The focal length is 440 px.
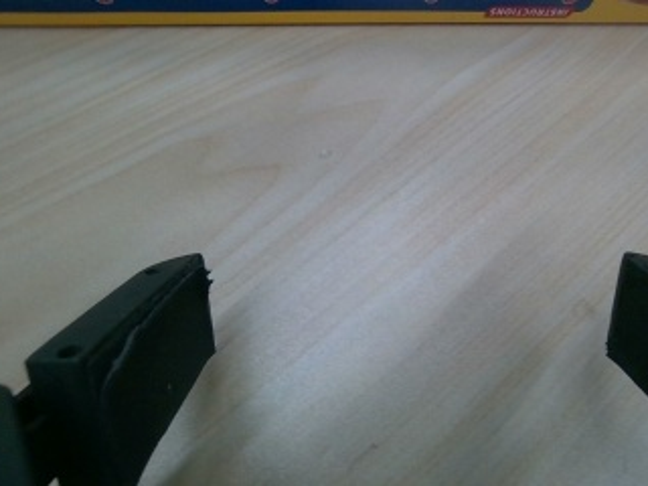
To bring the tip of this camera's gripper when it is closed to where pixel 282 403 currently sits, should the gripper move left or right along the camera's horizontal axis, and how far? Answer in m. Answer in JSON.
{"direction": "left", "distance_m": 0.030}

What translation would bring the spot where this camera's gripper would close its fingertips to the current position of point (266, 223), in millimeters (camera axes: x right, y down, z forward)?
(-36, -13, 11)

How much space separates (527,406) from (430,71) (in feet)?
0.36

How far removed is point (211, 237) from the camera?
0.12 m

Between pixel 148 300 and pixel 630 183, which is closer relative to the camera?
pixel 148 300

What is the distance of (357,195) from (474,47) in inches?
3.03

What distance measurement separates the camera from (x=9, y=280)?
0.385 ft

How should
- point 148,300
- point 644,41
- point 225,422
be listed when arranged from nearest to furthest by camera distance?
point 148,300, point 225,422, point 644,41

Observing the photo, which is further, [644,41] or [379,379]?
[644,41]

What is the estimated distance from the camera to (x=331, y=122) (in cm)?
13.8

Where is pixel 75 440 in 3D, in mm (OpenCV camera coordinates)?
(-32, 26, 60)

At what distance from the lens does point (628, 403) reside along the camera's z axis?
0.320ft

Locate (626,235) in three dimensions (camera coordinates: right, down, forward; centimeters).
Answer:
(8.7, -0.2, 11.8)

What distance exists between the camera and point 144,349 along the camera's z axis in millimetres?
69

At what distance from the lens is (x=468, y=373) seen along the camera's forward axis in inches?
4.04

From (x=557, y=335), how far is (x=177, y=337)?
0.09 metres

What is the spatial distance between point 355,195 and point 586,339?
7.2cm

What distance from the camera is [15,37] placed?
15.7 cm

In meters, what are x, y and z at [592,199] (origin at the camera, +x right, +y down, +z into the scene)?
(0.080, -0.013, 0.124)

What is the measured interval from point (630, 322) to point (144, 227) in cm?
11.6

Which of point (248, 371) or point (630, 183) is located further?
point (630, 183)

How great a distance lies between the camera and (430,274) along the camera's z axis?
0.375 ft

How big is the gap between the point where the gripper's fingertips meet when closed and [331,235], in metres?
0.02

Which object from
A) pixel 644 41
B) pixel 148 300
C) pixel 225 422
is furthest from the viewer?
pixel 644 41

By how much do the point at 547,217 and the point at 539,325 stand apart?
33 millimetres

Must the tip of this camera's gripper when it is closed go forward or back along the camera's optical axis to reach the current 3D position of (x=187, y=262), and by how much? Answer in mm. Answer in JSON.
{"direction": "back", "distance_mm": 27}

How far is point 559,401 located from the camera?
0.324 ft
